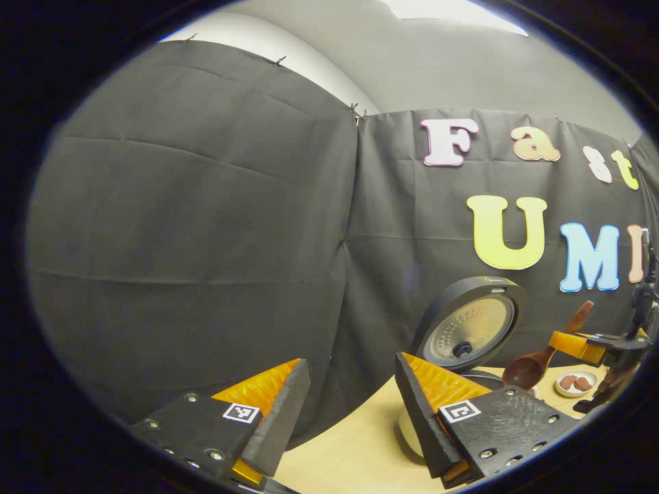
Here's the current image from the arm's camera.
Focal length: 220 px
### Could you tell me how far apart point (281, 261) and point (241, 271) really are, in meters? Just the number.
0.158

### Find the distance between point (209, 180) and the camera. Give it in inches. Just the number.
21.6

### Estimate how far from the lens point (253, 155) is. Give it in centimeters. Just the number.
66.2

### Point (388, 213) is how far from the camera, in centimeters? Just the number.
93.1

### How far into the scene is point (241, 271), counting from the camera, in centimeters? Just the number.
62.9

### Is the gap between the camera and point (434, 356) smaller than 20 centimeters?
No

